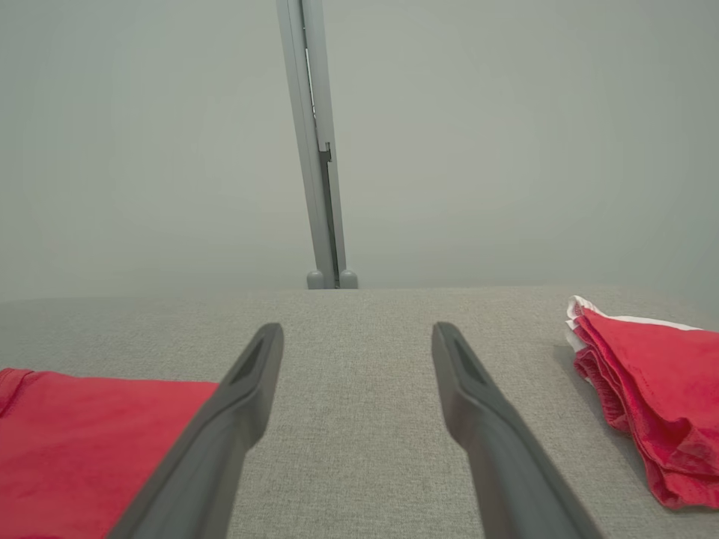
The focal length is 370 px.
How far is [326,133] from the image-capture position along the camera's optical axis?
70.2 cm

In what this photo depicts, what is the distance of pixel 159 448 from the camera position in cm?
21.9

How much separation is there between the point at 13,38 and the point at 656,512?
1108 millimetres

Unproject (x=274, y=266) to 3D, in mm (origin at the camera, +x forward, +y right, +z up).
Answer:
(838, -196, 6)

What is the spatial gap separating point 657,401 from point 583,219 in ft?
1.88

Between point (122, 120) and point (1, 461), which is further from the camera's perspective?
point (122, 120)

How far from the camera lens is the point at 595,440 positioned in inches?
9.80

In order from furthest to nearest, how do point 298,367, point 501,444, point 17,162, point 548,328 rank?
point 17,162 → point 548,328 → point 298,367 → point 501,444

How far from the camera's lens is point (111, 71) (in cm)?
68.6

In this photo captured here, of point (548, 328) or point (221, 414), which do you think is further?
point (548, 328)

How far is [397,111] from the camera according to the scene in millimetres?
671

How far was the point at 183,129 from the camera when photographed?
0.72 m

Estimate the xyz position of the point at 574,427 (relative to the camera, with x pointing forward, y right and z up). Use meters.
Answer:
(0.259, 0.154, -0.114)

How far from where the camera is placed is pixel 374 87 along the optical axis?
65.9 cm

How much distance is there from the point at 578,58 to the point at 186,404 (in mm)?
731

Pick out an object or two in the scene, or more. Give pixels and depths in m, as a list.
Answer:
- garment (45, 449): 0.210 m

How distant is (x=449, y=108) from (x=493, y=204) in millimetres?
195

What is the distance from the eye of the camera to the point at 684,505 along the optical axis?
0.20m
